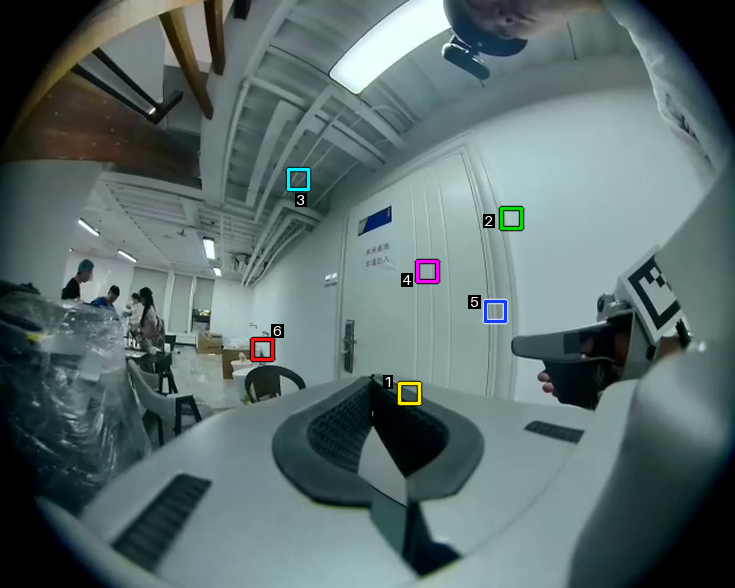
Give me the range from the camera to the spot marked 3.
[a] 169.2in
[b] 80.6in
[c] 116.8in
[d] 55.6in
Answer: d
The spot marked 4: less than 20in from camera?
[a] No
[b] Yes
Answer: a
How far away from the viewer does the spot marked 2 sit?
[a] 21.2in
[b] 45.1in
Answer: a
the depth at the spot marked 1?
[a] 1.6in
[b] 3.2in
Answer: b
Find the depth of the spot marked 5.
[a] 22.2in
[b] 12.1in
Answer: a
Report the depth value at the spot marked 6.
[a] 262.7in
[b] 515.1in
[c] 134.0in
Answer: c
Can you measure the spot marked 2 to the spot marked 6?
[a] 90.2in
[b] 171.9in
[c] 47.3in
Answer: b
